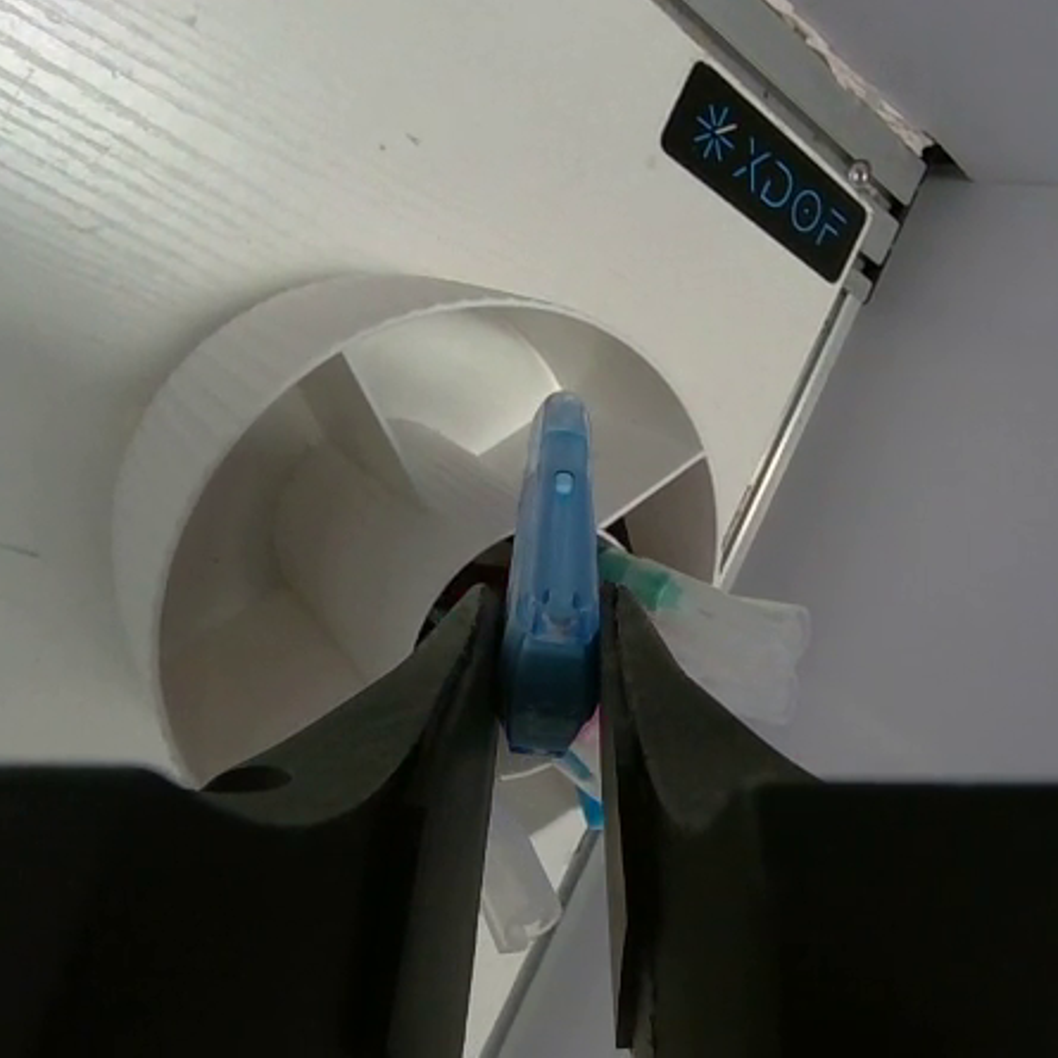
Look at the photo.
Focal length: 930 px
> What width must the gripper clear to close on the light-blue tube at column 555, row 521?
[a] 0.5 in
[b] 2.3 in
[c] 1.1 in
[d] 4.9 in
[a] 0.5 in
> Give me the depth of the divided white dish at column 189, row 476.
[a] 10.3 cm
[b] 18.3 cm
[b] 18.3 cm
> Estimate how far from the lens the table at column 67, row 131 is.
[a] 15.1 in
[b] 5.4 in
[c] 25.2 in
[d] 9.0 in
[d] 9.0 in
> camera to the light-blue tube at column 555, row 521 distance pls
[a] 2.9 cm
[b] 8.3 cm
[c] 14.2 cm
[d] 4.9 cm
[c] 14.2 cm
